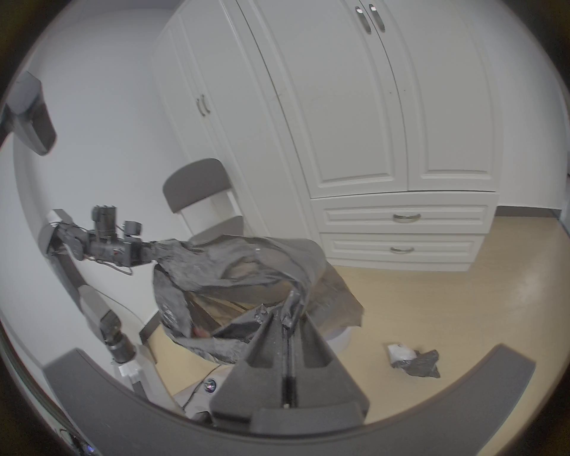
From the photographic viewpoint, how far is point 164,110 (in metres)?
0.714

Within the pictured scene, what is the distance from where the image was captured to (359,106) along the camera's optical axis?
0.381 meters

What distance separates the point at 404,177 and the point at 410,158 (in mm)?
73

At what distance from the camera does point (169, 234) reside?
3.096 feet

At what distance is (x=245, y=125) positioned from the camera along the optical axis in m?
0.590

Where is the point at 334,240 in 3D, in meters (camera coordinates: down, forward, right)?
(0.060, 0.763, 0.255)

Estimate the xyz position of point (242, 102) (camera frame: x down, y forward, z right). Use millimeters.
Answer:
(-533, 525, -177)

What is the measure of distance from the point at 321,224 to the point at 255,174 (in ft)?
1.354

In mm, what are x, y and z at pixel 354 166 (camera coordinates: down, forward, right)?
(-229, 513, 254)

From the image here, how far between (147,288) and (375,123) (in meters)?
1.573

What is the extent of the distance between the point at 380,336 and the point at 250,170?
954mm

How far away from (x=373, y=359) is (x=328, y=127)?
86.6 cm

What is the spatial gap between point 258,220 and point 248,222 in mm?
104

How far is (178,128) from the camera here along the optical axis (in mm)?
766

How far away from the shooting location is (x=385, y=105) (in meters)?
0.342

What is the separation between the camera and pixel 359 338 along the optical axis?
20.00 inches

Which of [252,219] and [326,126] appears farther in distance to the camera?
[252,219]

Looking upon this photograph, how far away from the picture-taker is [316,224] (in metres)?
0.757

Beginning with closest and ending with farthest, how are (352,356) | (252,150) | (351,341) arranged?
(352,356) → (351,341) → (252,150)

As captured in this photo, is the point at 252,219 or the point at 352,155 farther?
the point at 252,219

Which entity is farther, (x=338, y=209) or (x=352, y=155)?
(x=338, y=209)

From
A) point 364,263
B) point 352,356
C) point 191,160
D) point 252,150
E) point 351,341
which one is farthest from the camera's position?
point 191,160

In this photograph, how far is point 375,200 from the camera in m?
0.537
